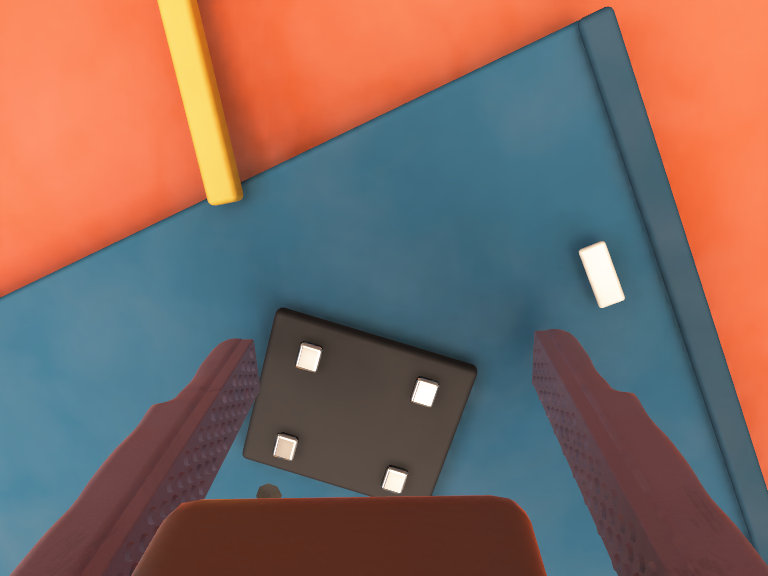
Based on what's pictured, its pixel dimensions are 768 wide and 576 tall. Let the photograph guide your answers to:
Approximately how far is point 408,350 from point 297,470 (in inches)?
2.44

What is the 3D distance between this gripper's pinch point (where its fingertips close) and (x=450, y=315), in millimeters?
30

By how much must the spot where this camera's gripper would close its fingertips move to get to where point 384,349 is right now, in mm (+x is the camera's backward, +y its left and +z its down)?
(-19, 3, -1)

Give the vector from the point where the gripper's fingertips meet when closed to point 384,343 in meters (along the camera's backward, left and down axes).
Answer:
(-0.019, 0.003, -0.003)

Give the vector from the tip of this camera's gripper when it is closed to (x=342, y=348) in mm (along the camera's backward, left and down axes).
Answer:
(-20, 17, -1)

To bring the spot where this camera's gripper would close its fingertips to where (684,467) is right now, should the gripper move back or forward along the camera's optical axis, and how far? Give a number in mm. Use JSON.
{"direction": "back", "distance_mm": 68}

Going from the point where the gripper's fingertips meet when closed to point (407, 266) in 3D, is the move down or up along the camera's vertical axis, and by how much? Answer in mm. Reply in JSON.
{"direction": "up", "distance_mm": 28}

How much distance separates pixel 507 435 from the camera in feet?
0.648

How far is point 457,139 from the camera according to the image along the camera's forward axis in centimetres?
17.0

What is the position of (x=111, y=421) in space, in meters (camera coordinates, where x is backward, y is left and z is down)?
(-0.212, 0.102, 0.050)

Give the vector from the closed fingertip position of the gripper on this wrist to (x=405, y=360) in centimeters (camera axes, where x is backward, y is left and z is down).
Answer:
(-1.9, -0.4, 0.3)

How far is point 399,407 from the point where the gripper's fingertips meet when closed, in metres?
0.031

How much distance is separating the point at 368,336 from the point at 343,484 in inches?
2.27

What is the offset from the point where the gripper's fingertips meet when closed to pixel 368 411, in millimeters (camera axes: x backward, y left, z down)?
(-26, 8, 21)

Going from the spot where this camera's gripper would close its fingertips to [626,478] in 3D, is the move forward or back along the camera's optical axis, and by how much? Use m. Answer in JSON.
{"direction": "back", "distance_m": 0.069}

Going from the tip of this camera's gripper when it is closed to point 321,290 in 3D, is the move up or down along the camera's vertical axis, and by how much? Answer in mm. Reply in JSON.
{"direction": "up", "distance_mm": 21}

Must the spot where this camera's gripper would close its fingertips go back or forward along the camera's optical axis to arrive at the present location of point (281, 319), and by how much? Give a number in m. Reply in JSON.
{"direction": "forward", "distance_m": 0.019}

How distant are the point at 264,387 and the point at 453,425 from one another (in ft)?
0.216

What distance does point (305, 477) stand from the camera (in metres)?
0.211

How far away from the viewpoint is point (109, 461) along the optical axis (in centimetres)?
11.0
